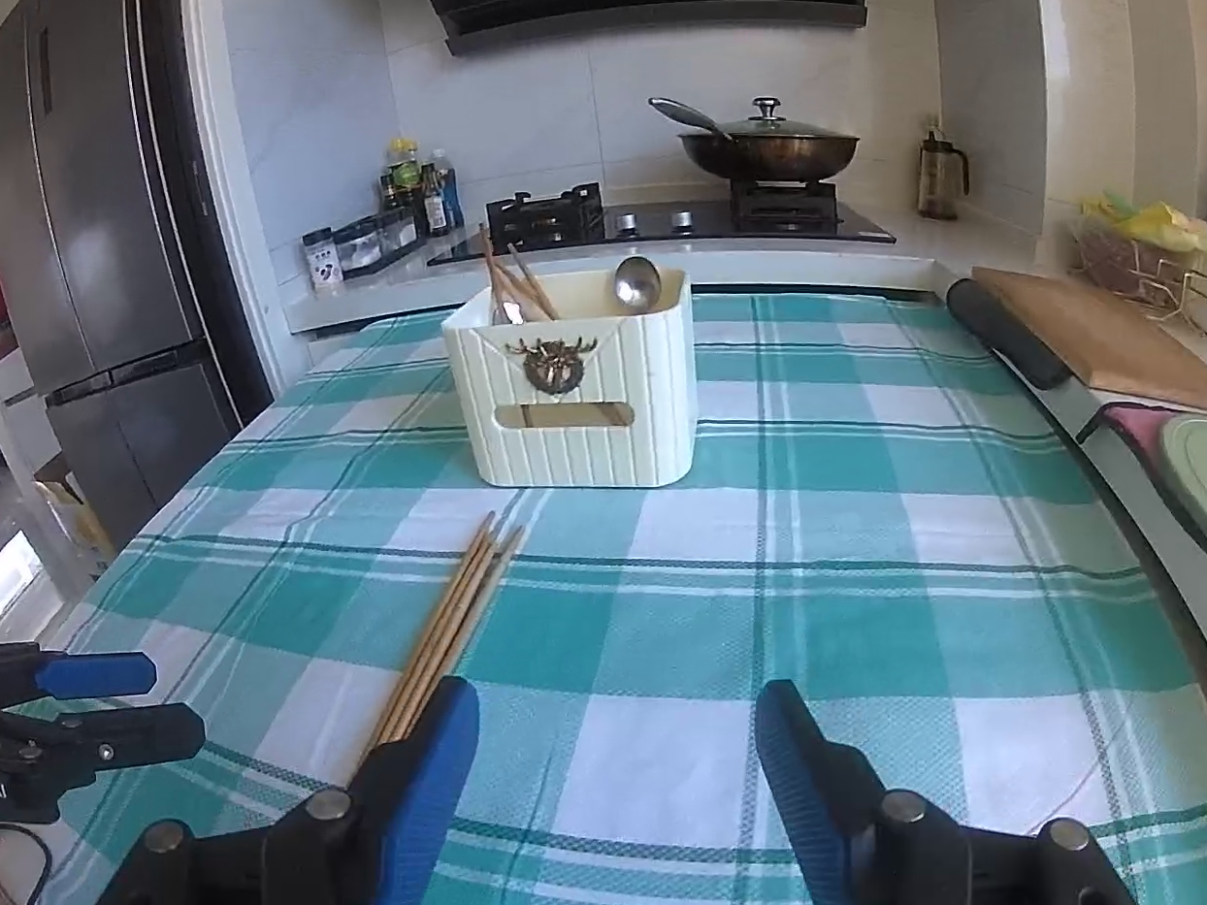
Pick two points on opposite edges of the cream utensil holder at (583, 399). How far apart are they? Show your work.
Physical size ~ 16.0 cm
Edges: (456, 388), (694, 373)
Size in pixels = sqrt((694 - 456)**2 + (388 - 373)**2) = 238 px
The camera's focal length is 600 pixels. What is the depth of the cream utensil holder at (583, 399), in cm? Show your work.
Distance from the camera = focal length * physical size / size in pixels = 600 * 16.0 / 238 = 40.3 cm
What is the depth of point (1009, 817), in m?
0.192
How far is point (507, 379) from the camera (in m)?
0.377
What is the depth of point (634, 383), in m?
0.364
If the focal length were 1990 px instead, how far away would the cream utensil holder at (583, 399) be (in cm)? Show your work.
Distance from the camera = focal length * physical size / size in pixels = 1990 * 16.0 / 238 = 133.8 cm
